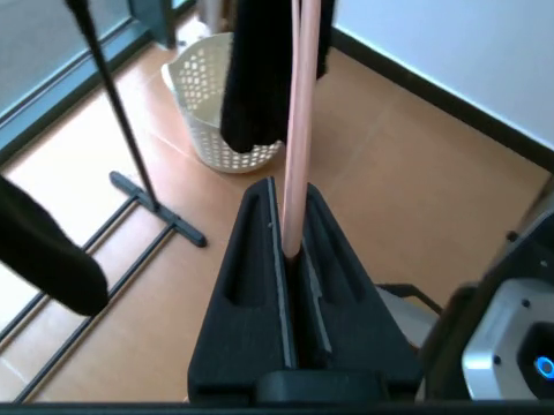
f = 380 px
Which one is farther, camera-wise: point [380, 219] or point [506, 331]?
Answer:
point [380, 219]
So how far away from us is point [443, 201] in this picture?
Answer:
1.352m
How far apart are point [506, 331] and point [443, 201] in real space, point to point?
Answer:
1.103m
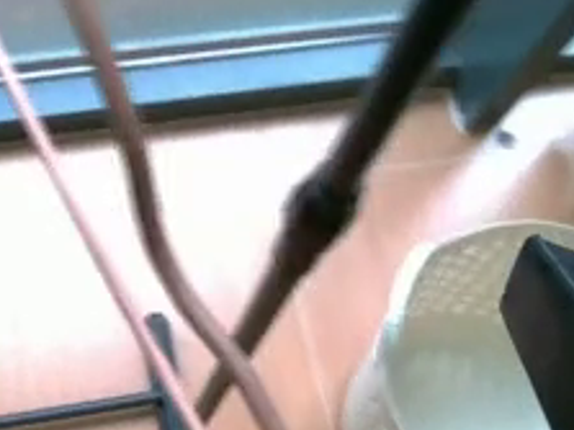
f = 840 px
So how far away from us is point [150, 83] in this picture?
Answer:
1.359m
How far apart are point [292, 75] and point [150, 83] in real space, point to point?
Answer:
0.232m
